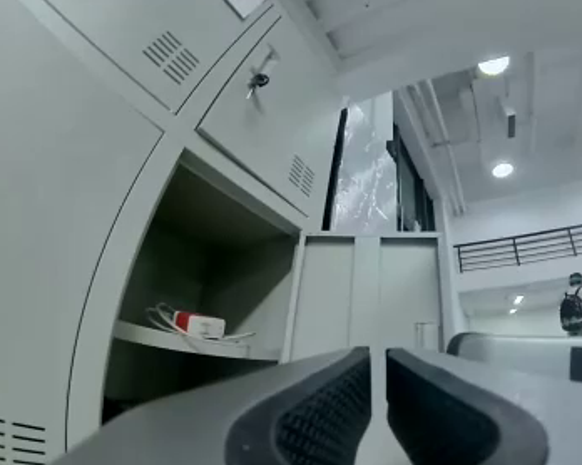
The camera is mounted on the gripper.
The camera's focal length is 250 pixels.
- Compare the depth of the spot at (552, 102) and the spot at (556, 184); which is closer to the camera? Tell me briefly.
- The spot at (552, 102), it seems.
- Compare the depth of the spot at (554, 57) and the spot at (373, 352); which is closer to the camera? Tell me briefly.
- The spot at (373, 352), it seems.
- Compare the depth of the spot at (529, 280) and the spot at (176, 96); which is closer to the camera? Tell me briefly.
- The spot at (176, 96), it seems.
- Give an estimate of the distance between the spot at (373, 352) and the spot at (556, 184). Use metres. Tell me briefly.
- They're about 7.04 meters apart.
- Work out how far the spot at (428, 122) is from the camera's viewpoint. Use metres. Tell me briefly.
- 3.68 meters.
